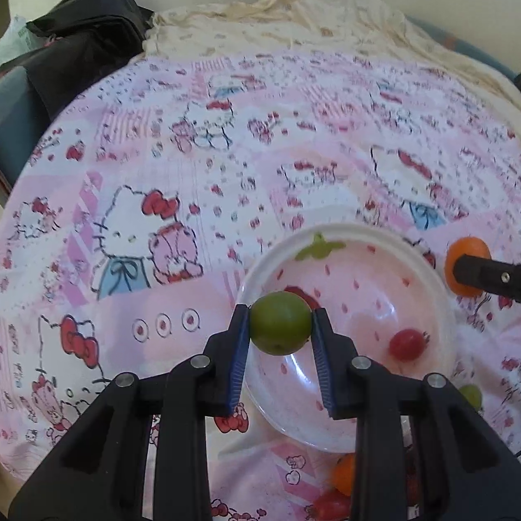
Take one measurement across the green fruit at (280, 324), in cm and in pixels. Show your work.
Real span ≈ 3.1 cm
Endpoints: (280, 291), (280, 355)
Span in the image = 355 − 291 = 64 px
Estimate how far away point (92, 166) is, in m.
0.236
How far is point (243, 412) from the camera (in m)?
0.158
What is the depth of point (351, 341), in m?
0.089
